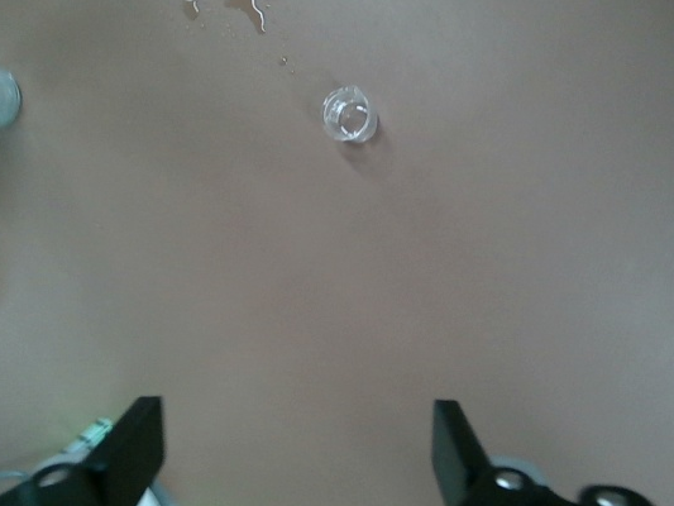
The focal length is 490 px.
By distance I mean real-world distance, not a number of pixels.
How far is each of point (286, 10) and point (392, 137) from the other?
0.180 meters

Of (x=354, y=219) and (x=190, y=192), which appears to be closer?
(x=354, y=219)

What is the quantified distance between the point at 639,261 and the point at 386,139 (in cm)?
27.3

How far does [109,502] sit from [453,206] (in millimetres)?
437

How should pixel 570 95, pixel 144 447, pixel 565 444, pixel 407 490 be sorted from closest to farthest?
pixel 144 447 → pixel 570 95 → pixel 565 444 → pixel 407 490

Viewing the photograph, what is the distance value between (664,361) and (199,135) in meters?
0.542

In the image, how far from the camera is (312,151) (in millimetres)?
532

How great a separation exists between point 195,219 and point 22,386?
14.35 inches

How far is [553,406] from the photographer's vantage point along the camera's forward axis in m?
0.508

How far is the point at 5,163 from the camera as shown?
0.632m

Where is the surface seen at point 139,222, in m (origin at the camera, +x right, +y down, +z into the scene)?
(-0.242, -0.038, 0.597)

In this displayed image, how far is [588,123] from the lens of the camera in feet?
1.513

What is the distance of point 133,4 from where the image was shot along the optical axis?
0.557m

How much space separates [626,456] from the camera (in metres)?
0.497

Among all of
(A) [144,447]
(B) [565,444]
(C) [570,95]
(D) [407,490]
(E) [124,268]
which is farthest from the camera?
(E) [124,268]

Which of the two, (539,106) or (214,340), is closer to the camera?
(539,106)

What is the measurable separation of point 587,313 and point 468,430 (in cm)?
41.6

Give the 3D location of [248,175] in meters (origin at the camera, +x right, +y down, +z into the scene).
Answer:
(-0.101, -0.089, 0.554)

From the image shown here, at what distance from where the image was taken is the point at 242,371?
59.2 cm

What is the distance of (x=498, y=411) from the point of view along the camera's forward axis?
52.3 cm

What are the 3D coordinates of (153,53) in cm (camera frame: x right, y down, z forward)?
(-21.5, -23.3, 56.0)

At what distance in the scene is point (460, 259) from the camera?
51.0cm

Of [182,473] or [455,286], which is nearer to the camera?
[455,286]
